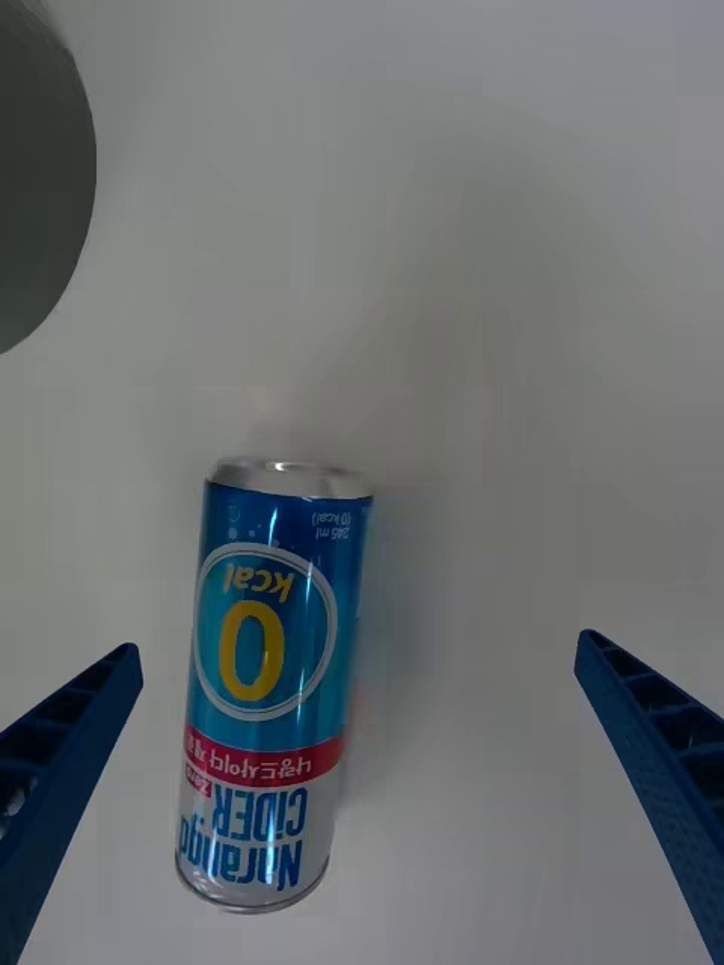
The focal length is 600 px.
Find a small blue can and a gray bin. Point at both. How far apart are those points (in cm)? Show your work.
Small blue can: at (270, 686), depth ≈ 16.7 cm
Gray bin: at (30, 198), depth ≈ 21.7 cm
Offset across the image ≈ 18.9 cm
Depth offset = 21.7 - 16.7 = 5.0 cm
Straight-line distance = sqrt(offset across the image^2 + depth offset^2) = sqrt(18.9^2 + 5.0^2) = 19.6 cm
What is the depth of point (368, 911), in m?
0.215
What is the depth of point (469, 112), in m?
0.184
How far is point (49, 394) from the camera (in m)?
0.258
